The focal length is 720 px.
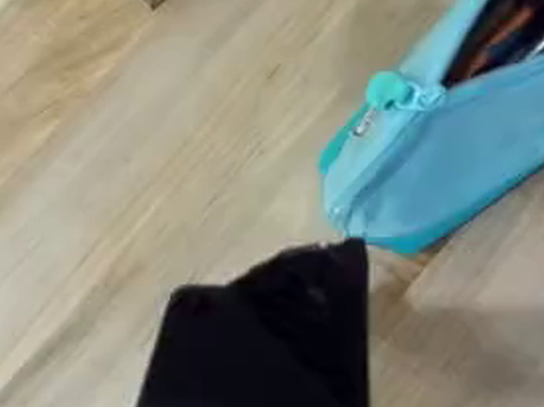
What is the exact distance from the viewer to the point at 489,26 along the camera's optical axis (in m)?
0.342

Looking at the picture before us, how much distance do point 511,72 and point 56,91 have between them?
0.288 metres

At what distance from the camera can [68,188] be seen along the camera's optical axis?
0.450 meters

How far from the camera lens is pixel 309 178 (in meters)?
0.413

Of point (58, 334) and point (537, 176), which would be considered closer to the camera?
point (537, 176)

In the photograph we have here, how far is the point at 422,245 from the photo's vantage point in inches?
14.85

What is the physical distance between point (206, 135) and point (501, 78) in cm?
19.2

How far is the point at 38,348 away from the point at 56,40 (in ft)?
0.626

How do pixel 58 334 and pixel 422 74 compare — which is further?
pixel 58 334

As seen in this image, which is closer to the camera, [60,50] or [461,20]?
[461,20]

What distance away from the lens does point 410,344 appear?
0.377 metres

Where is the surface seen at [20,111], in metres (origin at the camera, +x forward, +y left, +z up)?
(0.471, 0.153, 0.057)

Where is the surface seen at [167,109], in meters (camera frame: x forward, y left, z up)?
(0.446, 0.061, 0.056)

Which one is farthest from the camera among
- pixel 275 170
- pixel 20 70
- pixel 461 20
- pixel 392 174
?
pixel 20 70

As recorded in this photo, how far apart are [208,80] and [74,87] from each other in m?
0.086

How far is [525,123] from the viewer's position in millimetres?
333

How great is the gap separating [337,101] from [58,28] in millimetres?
188

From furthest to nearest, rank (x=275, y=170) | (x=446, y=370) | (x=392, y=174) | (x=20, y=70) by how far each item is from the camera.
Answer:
(x=20, y=70) → (x=275, y=170) → (x=446, y=370) → (x=392, y=174)

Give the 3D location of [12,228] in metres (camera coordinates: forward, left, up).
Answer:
(0.453, 0.152, -0.015)

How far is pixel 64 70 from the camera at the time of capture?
47.0 cm

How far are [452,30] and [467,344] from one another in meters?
0.164

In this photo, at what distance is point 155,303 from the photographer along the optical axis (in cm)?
41.9

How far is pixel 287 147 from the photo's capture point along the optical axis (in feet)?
1.380
